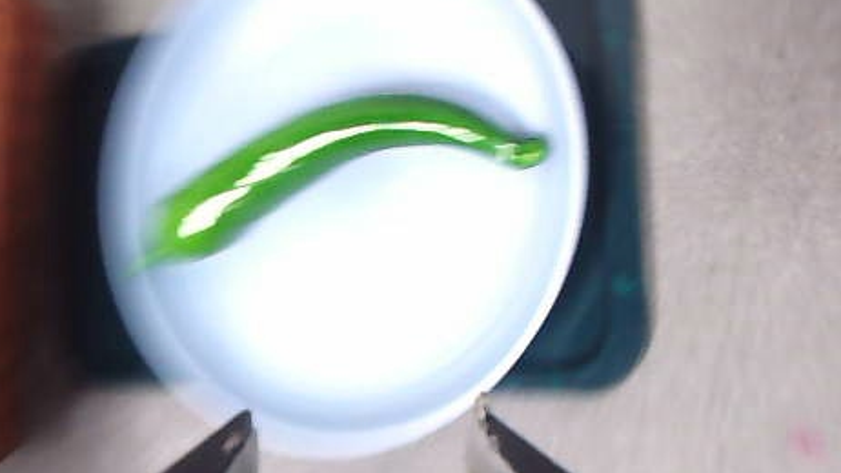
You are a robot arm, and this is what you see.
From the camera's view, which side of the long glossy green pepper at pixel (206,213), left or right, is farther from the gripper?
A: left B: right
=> A
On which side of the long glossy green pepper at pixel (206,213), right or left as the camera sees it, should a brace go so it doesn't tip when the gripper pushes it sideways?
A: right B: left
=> B
